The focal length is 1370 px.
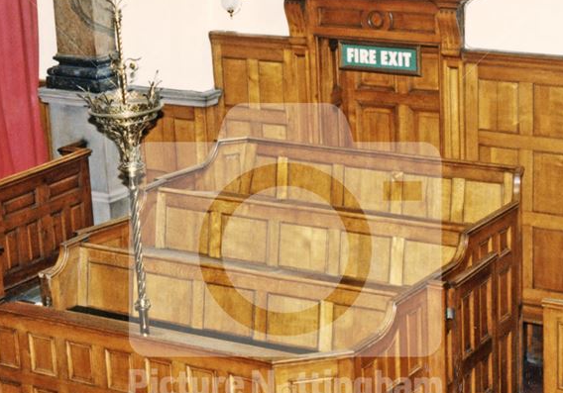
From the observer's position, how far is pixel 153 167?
37.2 ft

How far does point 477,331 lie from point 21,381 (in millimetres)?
2566

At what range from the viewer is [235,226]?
8.81 m

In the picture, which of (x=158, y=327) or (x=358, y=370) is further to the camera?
(x=158, y=327)

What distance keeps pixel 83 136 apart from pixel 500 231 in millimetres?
3795

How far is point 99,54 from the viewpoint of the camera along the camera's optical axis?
1056cm

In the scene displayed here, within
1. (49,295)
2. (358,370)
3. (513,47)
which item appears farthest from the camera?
(513,47)

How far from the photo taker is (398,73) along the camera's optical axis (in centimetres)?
1044

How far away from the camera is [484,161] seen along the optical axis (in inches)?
398

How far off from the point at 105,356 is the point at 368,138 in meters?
4.25

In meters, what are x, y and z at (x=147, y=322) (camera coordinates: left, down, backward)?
(0.69, 0.65, -7.05)

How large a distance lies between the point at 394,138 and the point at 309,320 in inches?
135

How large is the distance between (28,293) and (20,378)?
237 cm

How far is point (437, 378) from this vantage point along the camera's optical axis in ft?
23.9

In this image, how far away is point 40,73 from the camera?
11.3m

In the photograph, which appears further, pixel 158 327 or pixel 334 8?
pixel 334 8

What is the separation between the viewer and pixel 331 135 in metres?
10.8

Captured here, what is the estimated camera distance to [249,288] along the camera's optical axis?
763cm

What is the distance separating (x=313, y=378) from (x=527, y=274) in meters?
3.89

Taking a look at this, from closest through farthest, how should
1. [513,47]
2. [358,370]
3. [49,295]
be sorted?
[358,370] < [49,295] < [513,47]

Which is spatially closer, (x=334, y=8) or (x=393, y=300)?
(x=393, y=300)

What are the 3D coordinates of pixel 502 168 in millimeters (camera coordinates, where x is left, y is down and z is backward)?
(-1418, -178, -8793)

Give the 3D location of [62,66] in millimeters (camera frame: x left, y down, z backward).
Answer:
(1697, -1007, -10667)
